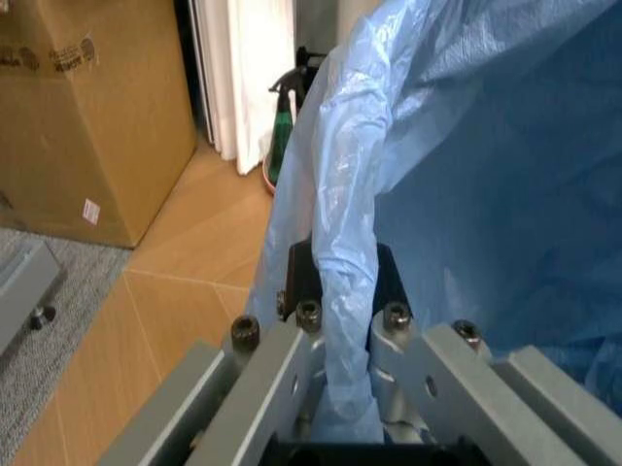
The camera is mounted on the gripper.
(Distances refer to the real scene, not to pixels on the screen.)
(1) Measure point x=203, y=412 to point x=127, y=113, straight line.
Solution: 26.2 in
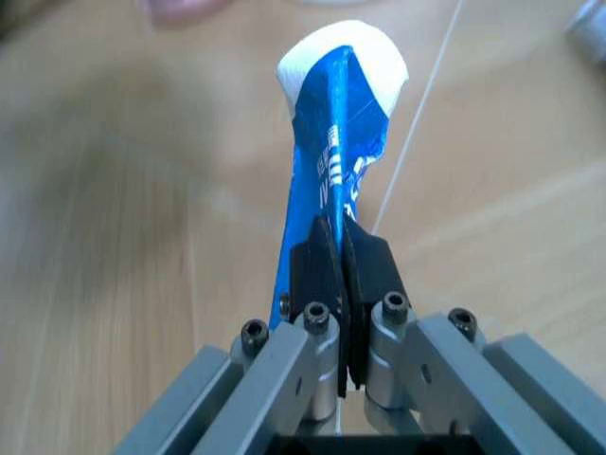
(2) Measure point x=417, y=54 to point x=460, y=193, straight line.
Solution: 7.1 in
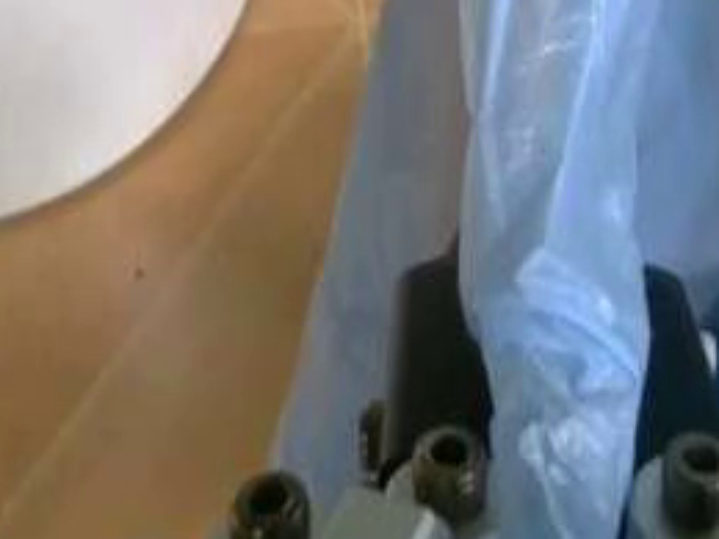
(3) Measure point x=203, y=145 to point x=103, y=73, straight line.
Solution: 3.1 in
